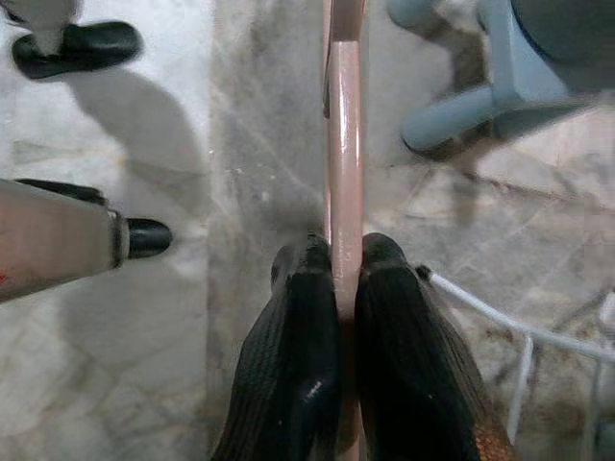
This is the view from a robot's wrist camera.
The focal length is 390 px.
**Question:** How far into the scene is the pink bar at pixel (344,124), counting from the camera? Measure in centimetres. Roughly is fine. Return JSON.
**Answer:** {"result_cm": 8}

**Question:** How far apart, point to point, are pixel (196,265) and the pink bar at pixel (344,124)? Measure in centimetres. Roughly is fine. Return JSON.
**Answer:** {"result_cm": 65}

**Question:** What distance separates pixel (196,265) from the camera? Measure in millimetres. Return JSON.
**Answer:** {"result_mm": 685}

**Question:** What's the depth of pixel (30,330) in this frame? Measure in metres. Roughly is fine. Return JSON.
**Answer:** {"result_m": 0.64}

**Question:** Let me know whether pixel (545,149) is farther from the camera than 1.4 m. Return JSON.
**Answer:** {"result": false}

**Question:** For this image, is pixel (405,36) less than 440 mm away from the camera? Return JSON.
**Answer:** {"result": false}

